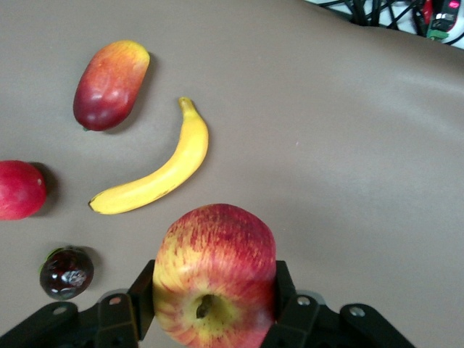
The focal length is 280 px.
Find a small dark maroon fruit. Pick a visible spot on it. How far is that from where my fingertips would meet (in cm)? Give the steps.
Where the fingertips would meet: at (216, 283), depth ≈ 16.4 cm
Small dark maroon fruit: at (67, 271), depth ≈ 34.4 cm
Ahead = object depth - fingertip depth = 34.4 - 16.4 = 18.0 cm
Right of the fingertips ≈ -19.6 cm
Down from the fingertips ≈ 5.4 cm
Total distance = √(ahead² + right² + down²) = √(18.0² + (-19.6)² + 5.4²) = 27.2 cm
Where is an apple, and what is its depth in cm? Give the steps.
Location: (214, 271)
Opposite edges: (153, 275), (275, 275)
Span in the image = 275 - 153 = 122 px
Real span ≈ 5.8 cm
Distance = focal length × real span / span in the image = 280 × 5.8 / 122 = 13.3 cm
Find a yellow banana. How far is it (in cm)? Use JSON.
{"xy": [129, 196], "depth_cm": 35.0}
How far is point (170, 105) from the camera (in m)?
0.381
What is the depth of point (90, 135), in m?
0.377
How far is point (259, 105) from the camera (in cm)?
38.8
